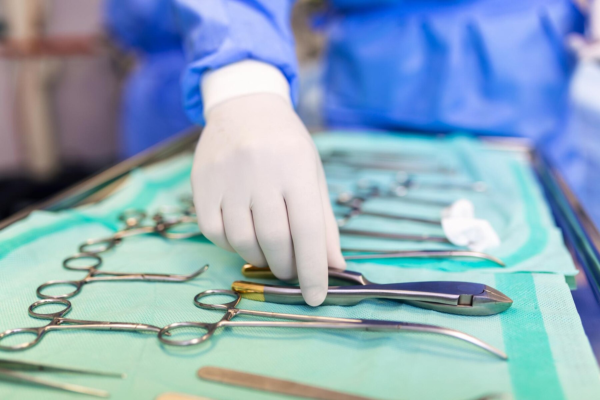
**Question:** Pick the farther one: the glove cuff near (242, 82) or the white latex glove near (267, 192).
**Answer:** the glove cuff

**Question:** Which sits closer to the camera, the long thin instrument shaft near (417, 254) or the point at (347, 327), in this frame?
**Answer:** the point at (347, 327)

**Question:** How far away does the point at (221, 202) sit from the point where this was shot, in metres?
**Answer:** approximately 0.434 metres

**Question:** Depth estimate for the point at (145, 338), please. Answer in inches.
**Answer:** approximately 14.9 inches

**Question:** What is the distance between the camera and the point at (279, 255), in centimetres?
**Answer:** approximately 42.1 centimetres

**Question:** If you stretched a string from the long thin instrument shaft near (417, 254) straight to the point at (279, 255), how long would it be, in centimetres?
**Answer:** approximately 11.0 centimetres

